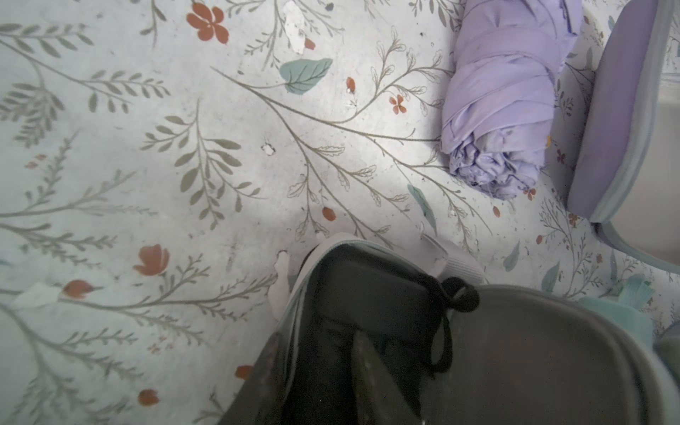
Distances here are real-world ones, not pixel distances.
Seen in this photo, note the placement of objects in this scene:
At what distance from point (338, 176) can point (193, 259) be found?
0.245ft

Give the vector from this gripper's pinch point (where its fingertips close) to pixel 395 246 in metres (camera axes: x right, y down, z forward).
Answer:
(0.039, -0.032, 0.035)

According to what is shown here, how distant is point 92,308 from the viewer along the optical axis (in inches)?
3.36

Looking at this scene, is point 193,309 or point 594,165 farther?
point 594,165

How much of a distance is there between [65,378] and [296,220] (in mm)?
96

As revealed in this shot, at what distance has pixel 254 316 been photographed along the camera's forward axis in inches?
4.02

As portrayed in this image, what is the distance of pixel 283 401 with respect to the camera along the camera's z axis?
0.080 metres

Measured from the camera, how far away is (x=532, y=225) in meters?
0.172

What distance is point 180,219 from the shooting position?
0.097 metres

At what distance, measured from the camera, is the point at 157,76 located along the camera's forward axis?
0.325ft

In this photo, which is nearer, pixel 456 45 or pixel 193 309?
pixel 193 309

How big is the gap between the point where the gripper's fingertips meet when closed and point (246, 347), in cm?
3.3

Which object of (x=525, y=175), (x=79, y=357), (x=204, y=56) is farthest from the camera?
(x=525, y=175)

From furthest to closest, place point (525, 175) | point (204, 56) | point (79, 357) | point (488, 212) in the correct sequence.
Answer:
point (488, 212)
point (525, 175)
point (204, 56)
point (79, 357)

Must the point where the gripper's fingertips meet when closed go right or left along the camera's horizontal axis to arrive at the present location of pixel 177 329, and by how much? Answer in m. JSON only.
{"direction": "left", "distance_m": 0.057}

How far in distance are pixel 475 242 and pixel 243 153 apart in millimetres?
147

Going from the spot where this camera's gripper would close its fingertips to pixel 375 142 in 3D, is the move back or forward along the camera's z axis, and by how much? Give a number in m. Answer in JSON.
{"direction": "forward", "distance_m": 0.038}

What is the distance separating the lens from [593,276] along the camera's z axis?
0.192 metres

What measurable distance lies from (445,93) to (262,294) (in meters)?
0.158

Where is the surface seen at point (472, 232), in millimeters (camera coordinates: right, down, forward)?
(95, 13, 151)

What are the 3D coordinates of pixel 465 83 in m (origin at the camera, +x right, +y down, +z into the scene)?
(0.084, -0.070, 0.140)

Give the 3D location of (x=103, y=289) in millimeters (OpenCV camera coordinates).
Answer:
(-80, 27, 87)

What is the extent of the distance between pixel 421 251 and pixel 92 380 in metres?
0.152

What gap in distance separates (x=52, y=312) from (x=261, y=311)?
0.232ft

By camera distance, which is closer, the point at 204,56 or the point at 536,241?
the point at 204,56

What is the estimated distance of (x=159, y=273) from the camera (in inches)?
3.66

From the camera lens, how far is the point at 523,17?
137mm
